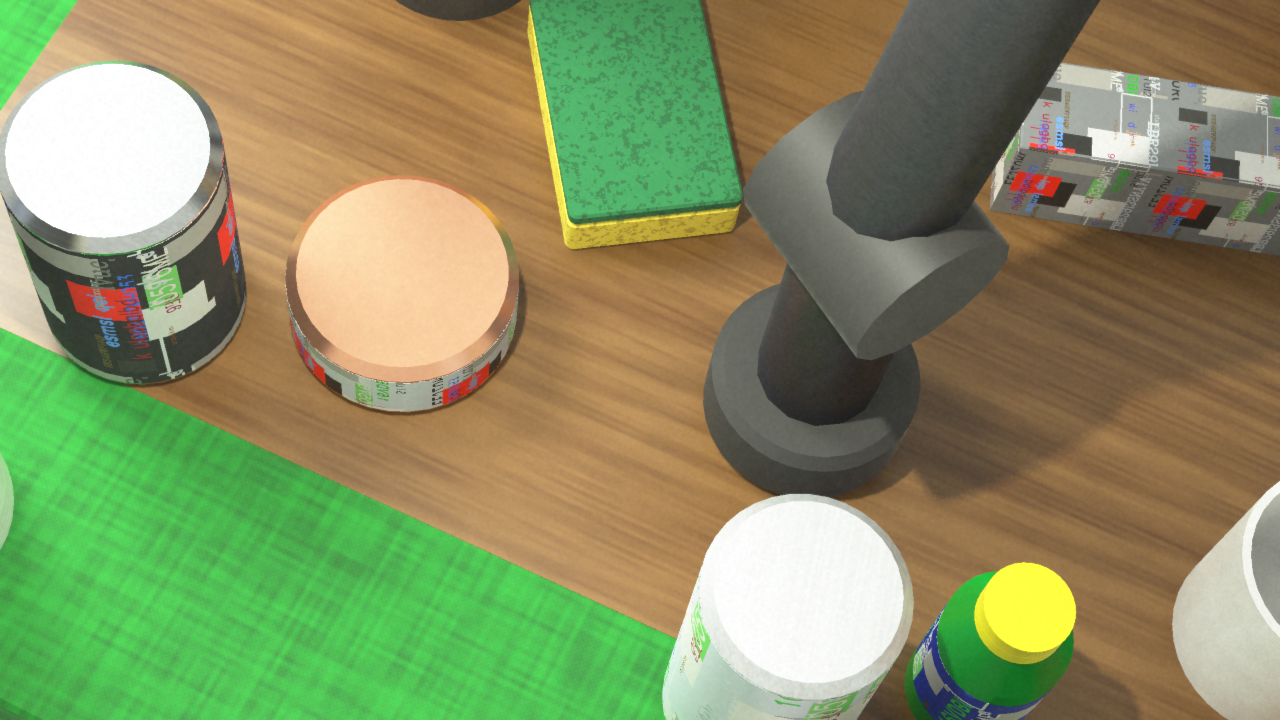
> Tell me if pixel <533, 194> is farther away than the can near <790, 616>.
yes
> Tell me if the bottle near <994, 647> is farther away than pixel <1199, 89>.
no
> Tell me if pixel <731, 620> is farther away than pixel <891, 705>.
no
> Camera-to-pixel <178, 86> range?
28.4 inches or so.
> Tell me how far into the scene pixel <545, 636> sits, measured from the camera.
Roughly 30.2 inches from the viewpoint.
